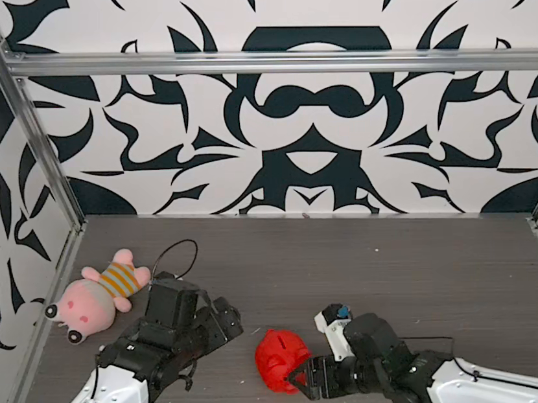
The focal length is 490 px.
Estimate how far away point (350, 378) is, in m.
0.75
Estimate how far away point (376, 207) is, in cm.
125.6
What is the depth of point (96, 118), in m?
1.06
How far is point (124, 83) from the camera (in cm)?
99.5
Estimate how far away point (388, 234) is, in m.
1.24
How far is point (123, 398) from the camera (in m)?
0.54
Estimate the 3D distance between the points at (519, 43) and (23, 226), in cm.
107.2
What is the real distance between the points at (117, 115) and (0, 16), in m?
0.26
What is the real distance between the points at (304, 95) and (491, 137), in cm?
43.5
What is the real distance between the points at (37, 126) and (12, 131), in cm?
5.5
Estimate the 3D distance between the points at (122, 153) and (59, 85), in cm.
19.3
